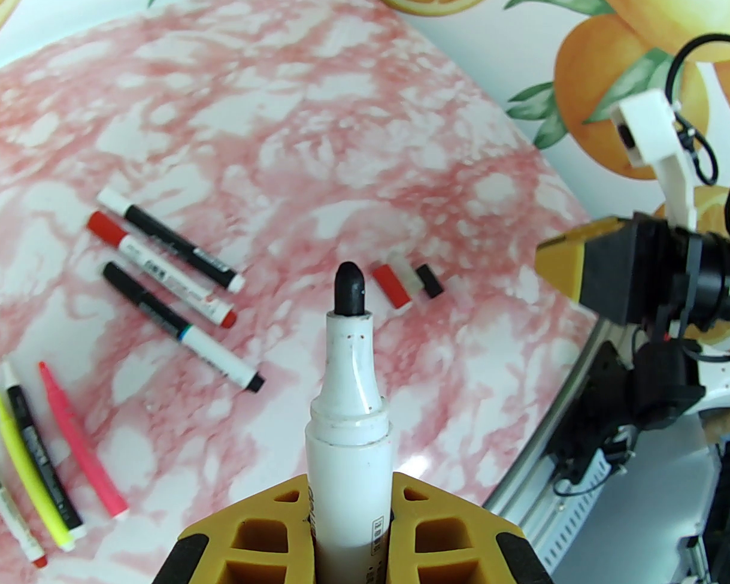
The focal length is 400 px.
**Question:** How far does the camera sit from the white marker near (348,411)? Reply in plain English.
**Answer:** I'd estimate 2.3 inches.

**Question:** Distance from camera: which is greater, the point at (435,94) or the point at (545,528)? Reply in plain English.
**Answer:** The point at (435,94) is deeper.

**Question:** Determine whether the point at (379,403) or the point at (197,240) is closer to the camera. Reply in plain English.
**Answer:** The point at (379,403), it seems.

